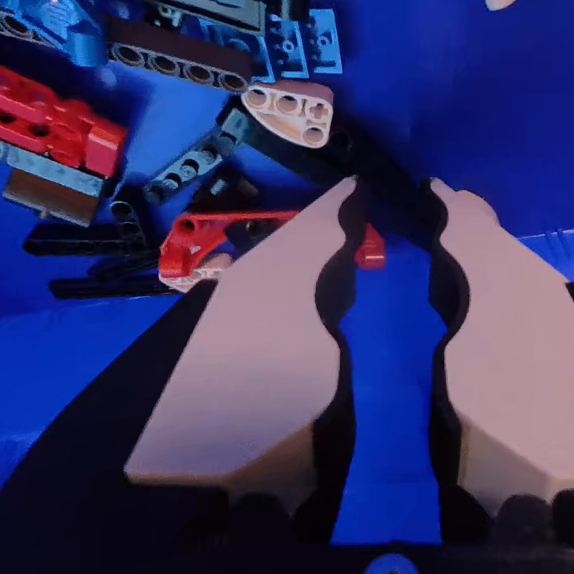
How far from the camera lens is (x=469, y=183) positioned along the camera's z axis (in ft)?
0.504

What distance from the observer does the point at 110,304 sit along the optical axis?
216 mm

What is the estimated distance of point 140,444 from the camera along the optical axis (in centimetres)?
7.5

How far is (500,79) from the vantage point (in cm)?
12.6

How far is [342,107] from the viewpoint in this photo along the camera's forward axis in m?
0.140

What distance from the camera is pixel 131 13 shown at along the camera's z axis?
5.18 inches

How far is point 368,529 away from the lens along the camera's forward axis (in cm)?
13.7
